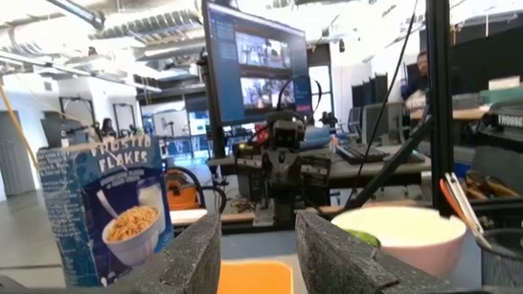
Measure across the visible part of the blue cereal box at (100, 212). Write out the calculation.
Actual size ≈ 19.8 cm
Endpoints: (50, 221), (167, 202)
Size in pixels = √((167 - 50)² + (221 - 202)²) = 119 px
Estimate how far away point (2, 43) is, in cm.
430.7
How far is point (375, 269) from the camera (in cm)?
6.5
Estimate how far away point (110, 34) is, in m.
4.475
